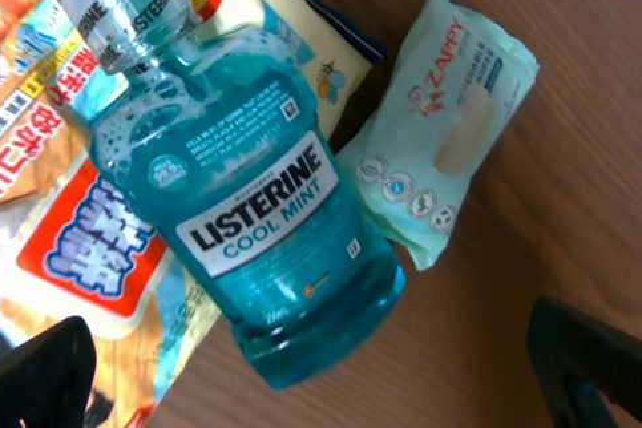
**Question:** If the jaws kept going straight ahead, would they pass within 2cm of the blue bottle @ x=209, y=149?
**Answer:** no

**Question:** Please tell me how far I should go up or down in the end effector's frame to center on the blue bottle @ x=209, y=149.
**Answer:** up 3.1cm

